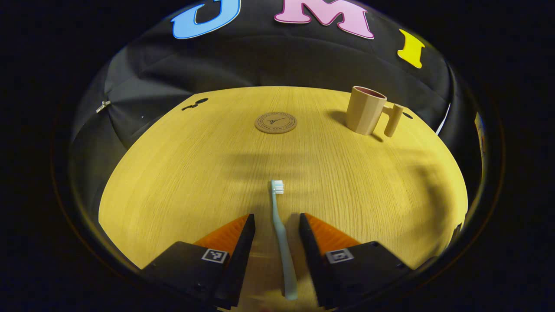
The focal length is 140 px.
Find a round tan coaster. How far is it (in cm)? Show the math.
Pixel: (276, 121)
Endpoints: (255, 122), (296, 122)
Apparent span = 296 - 255 = 41 px
Physical span ≈ 8.9 cm
Distance = focal length × physical span / apparent span = 140 × 8.9 / 41 = 30.4 cm
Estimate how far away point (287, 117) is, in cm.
30.5
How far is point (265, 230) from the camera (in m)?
0.135
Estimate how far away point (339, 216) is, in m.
0.142
